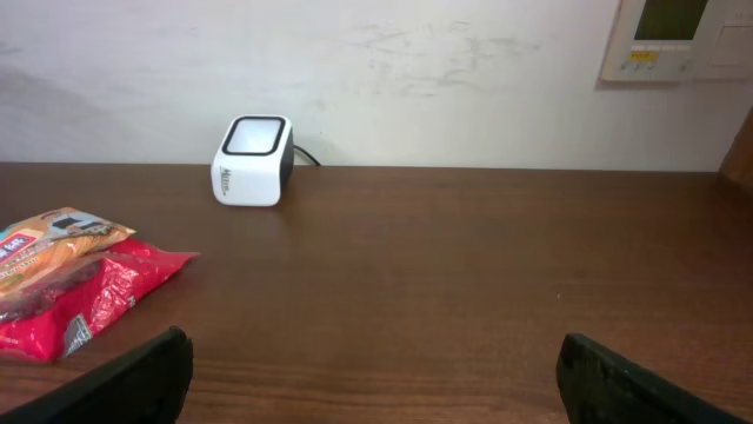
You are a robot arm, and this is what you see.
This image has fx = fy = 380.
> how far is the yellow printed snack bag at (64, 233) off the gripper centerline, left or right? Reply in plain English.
I'd say 30.3 cm to the left.
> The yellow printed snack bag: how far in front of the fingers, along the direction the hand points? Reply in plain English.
25.1 cm.
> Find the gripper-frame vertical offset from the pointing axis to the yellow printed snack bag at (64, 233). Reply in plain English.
The gripper should go 10.2 cm down.
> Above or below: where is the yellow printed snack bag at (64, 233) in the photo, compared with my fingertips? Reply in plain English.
The yellow printed snack bag at (64, 233) appears above the fingertips in the photo.
